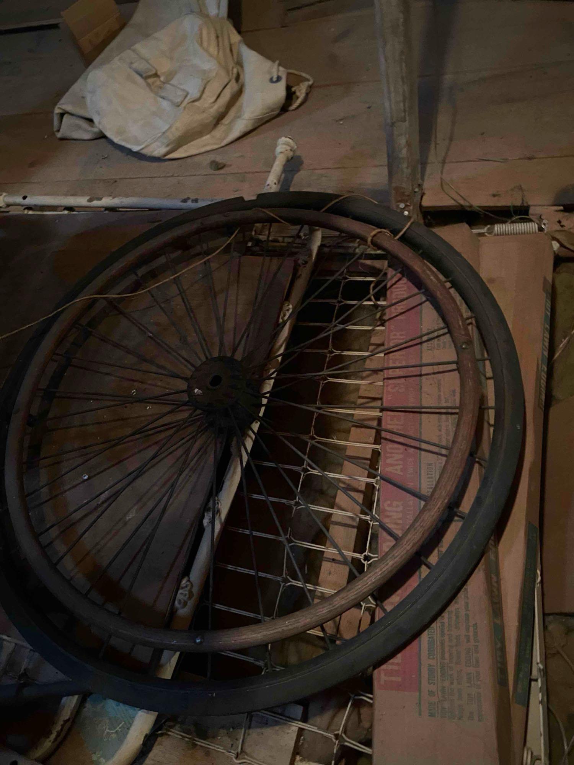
In three-dimensional space, how far apart are the canvas bag at x=185, y=90 and the wheel hub at x=224, y=391?
A) 286 millimetres
B) 614 millimetres
B
Depth reading at the flattened cardboard at x=522, y=512?
A) 344 millimetres
B) 543 millimetres
C) 1353 millimetres
D) 857 millimetres
D
From this vantage point, how far off is the wooden wheel rim at x=320, y=606?
A) 100 millimetres
B) 796 millimetres
C) 398 millimetres
D) 199 millimetres
B
Need depth of the wheel hub from the camera.
A) 193 millimetres
B) 1983 millimetres
C) 419 millimetres
D) 912 millimetres
D
